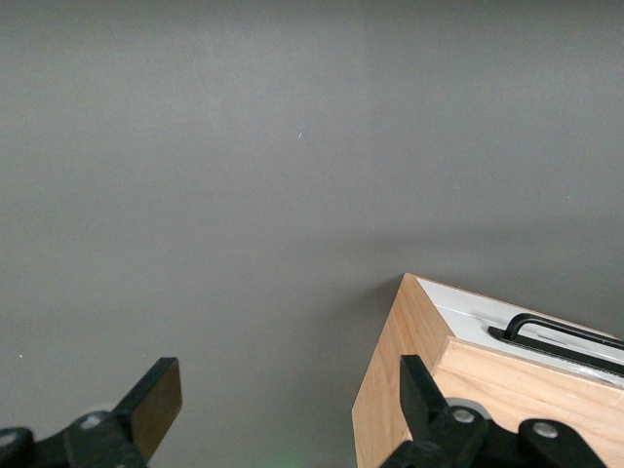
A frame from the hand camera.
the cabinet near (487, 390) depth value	37.8 cm.
